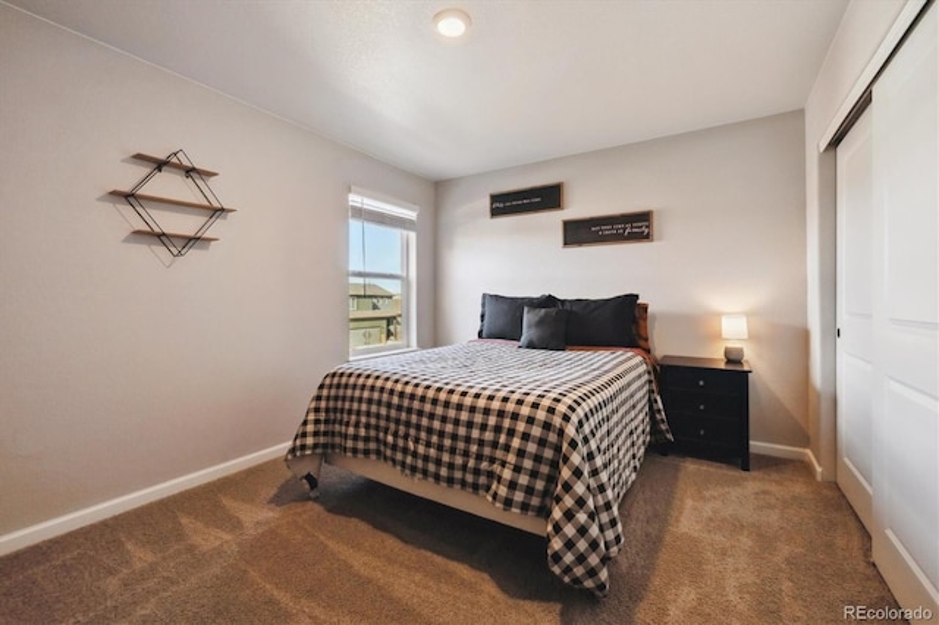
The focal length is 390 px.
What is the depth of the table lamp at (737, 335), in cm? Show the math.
Opposite edges: (735, 313), (734, 364)
Actual span ≈ 34.3 cm
Span in pixels = √((735 − 734)² + (364 − 313)²) = 51 px
Depth = focal length × actual span ÷ span in pixels = 390 × 34.3 ÷ 51 = 262.3 cm
